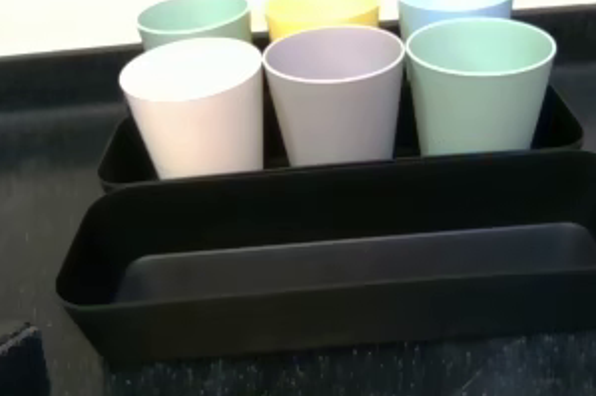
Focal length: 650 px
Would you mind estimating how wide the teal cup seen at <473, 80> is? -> ~0.067 m
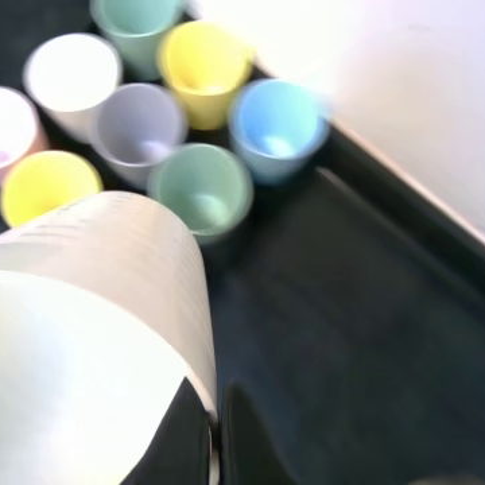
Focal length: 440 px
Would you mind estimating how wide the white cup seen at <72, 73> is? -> ~0.074 m
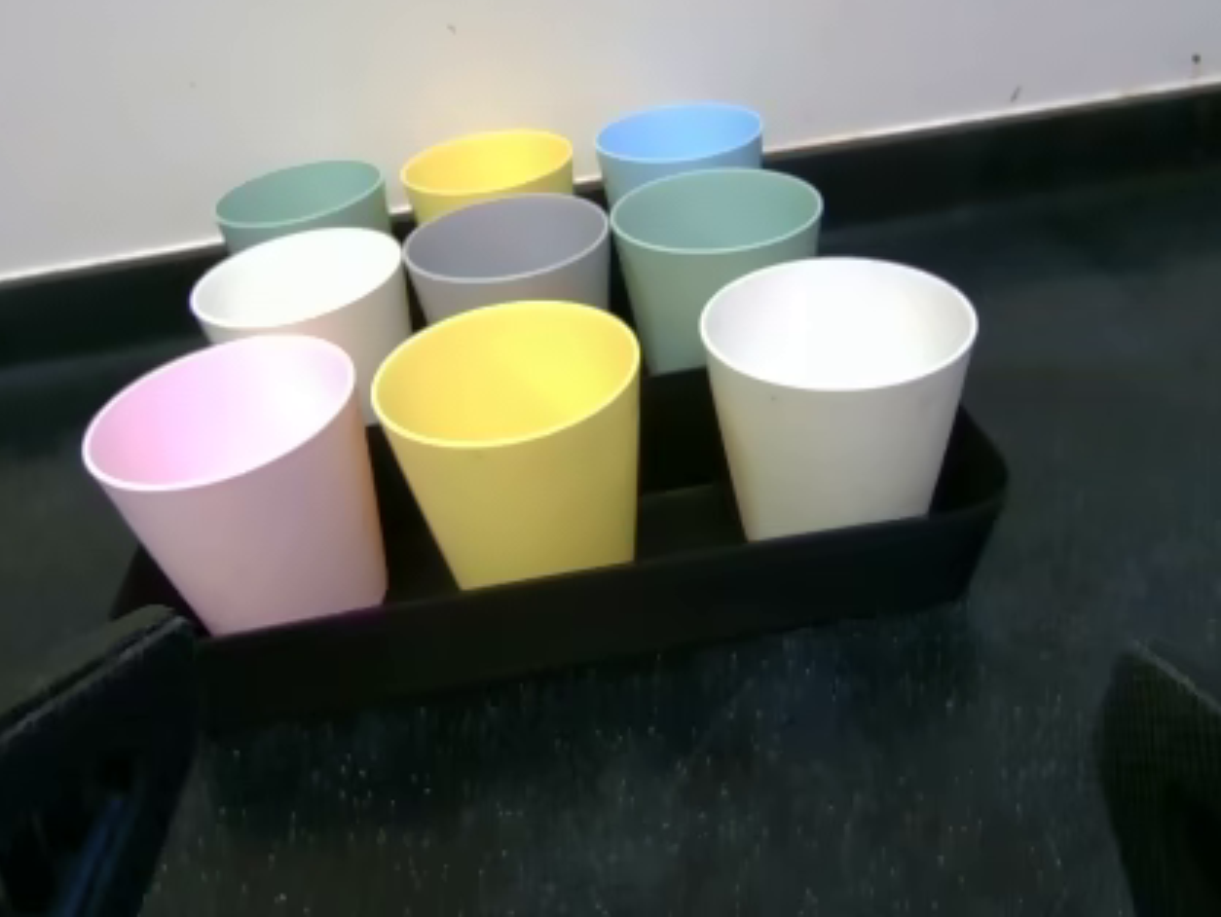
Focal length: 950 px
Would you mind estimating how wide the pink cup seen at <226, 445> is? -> ~0.065 m
